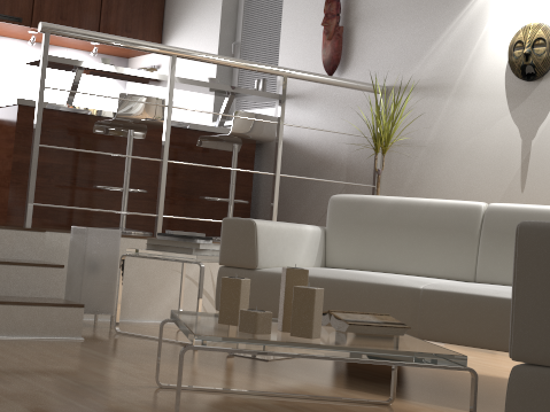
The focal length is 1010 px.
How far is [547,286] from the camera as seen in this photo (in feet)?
4.84

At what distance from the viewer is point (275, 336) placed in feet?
9.08

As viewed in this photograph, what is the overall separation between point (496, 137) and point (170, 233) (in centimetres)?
196

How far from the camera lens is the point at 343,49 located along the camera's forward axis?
6702 millimetres

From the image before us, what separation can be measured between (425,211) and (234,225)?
880mm

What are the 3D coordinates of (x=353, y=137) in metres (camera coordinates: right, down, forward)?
(0.50, -0.45, 6.56)

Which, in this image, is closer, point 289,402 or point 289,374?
point 289,402

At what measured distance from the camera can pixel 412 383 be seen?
4.01 metres

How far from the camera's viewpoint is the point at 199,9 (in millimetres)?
8277

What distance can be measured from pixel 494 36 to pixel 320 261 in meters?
1.86

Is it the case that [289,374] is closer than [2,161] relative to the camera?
Yes

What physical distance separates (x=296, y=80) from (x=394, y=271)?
287 centimetres

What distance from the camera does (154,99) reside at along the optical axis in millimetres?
6101

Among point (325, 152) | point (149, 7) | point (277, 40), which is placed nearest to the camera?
point (325, 152)

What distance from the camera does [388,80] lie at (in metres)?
6.33

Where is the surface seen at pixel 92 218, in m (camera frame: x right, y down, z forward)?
(-1.20, 0.08, 6.56)

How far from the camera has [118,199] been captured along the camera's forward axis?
6.67 metres

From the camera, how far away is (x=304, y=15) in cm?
708

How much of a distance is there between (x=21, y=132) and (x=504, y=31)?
2.97 m

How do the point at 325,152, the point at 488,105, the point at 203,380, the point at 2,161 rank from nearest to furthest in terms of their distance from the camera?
1. the point at 203,380
2. the point at 488,105
3. the point at 2,161
4. the point at 325,152

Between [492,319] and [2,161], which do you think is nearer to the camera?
[492,319]

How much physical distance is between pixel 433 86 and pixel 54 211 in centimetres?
249

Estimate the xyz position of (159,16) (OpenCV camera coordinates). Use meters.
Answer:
(-1.02, -1.67, 8.72)
